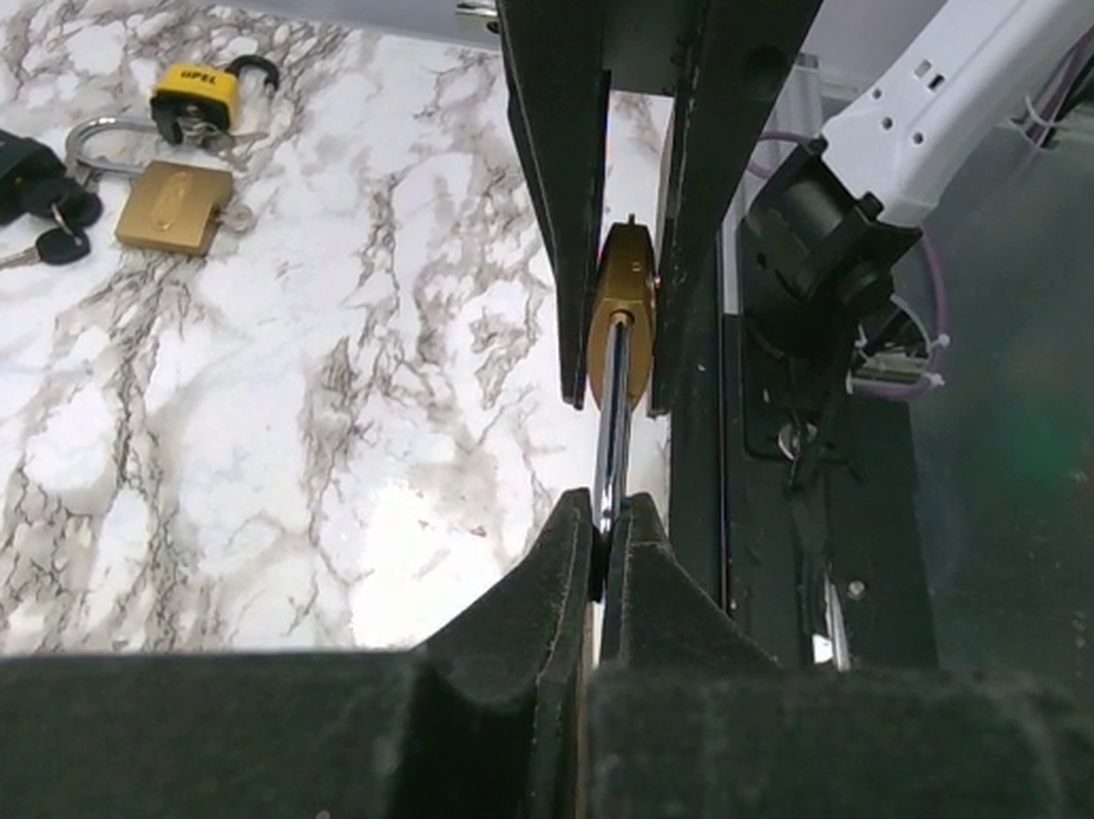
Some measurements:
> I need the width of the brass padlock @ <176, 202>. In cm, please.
5.6 cm
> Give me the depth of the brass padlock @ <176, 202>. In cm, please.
52.2 cm
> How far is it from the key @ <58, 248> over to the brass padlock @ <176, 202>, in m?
0.073 m
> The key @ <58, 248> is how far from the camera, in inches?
19.8 in
